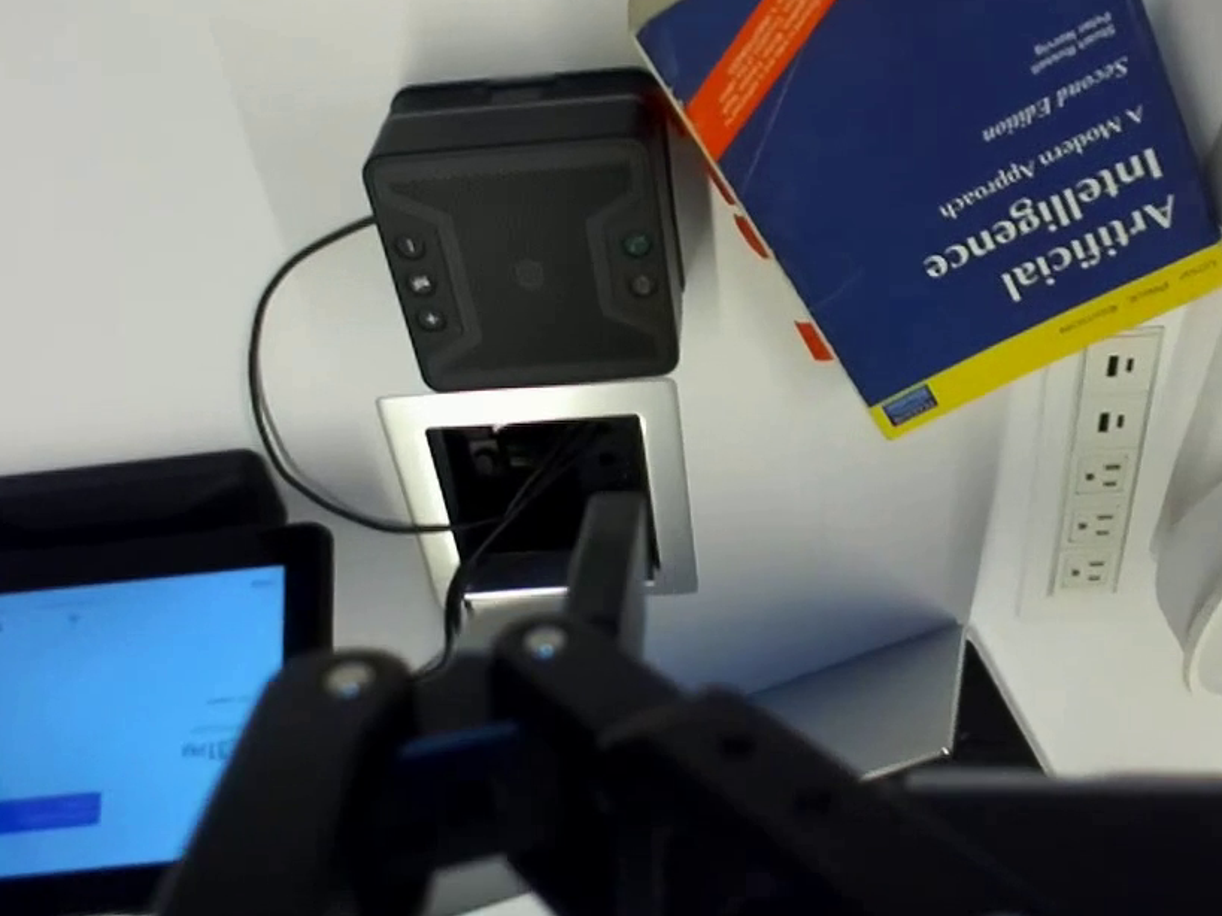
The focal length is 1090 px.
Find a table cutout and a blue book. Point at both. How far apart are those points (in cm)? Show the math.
Table cutout: pixel (670, 490), depth ≈ 63.4 cm
Blue book: pixel (930, 139), depth ≈ 47.1 cm
Difference across the image ≈ 20.2 cm
Depth difference = 63.4 − 47.1 = 16.3 cm
Distance = √(difference across the image² + depth difference²) = √(20.2² + 16.3²) = 26.0 cm
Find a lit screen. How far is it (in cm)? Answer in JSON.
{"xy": [66, 721], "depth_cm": 54.0}
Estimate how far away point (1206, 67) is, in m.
0.501
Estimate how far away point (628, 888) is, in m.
0.098
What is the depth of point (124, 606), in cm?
55.9
